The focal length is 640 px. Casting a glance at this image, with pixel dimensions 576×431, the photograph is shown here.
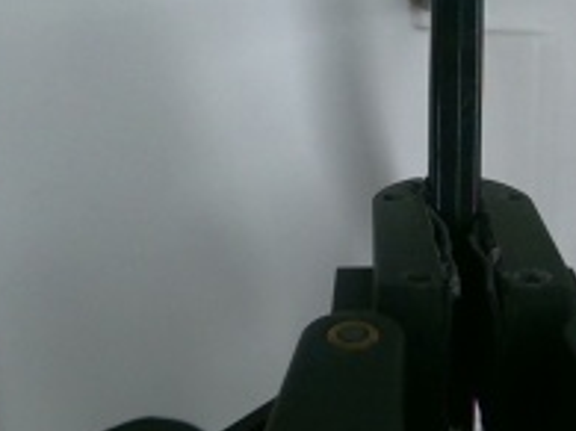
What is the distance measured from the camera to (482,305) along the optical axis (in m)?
0.081

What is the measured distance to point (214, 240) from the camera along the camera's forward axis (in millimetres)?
191

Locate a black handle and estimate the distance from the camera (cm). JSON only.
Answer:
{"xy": [453, 36], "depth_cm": 9.0}

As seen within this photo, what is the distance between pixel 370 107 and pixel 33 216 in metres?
0.098

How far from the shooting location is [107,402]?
0.195 metres

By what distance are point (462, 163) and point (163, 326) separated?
123 millimetres

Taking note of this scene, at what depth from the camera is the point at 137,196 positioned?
0.617 ft

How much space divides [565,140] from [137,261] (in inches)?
5.29

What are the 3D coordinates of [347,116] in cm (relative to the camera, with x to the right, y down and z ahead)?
(1.8, -2.9, 18.8)

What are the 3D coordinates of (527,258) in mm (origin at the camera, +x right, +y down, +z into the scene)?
(31, 6, 80)

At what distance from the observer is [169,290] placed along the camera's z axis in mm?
192

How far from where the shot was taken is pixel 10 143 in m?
0.184

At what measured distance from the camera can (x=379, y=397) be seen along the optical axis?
2.47 inches

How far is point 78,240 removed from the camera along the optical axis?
0.188 metres

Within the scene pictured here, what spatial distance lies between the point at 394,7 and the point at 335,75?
27 millimetres
